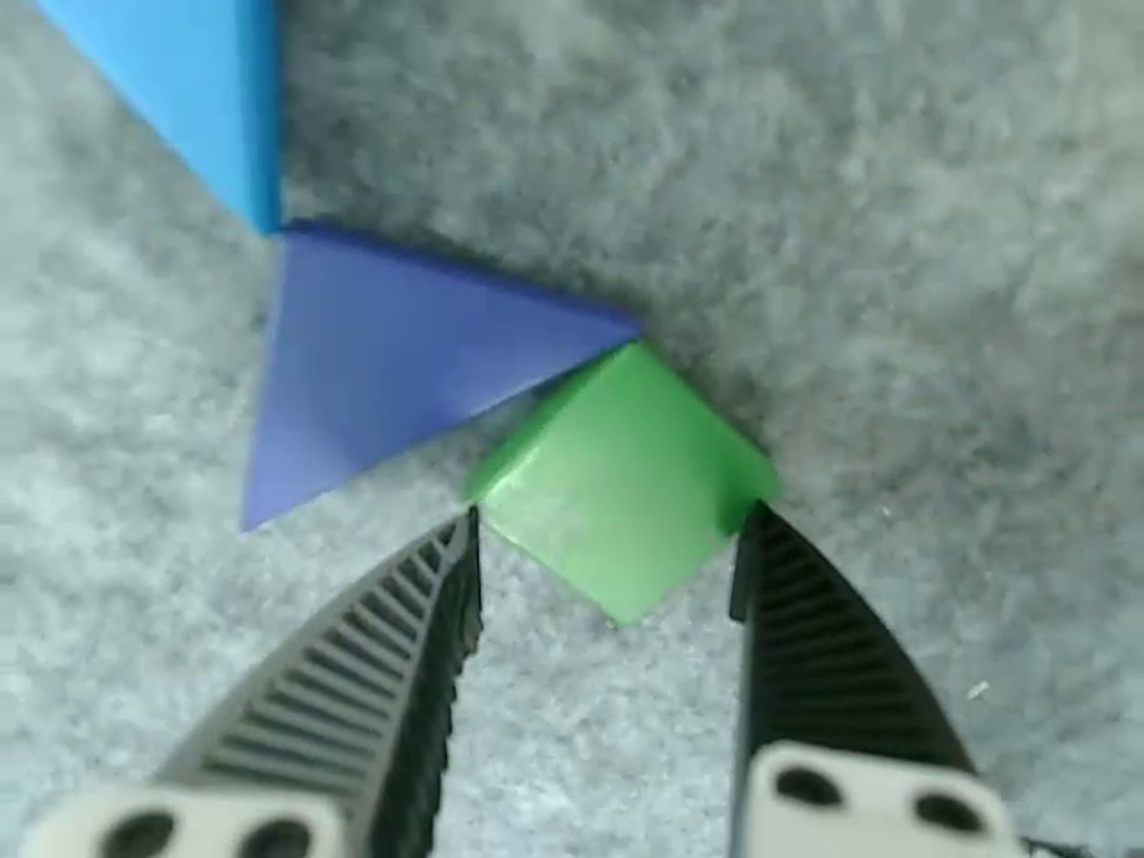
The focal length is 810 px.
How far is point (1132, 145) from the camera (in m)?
0.110
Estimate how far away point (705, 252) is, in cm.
11.4
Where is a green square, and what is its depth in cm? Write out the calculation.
Position in the image: (624, 479)
Edges: (541, 563), (706, 404)
Size in the image = √((706 − 541)² + (563 − 404)²) = 229 px
Real size ≈ 3.4 cm
Depth = focal length × real size ÷ size in the image = 810 × 3.4 ÷ 229 = 12.0 cm
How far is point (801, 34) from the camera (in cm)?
10.2
